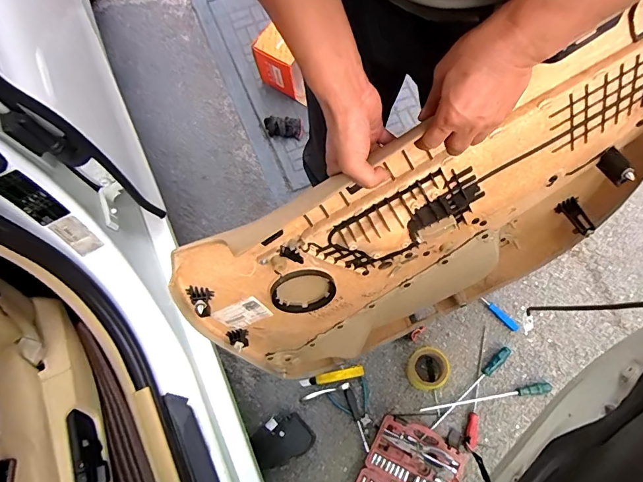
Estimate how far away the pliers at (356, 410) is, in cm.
112.8
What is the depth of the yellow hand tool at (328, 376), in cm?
114.2
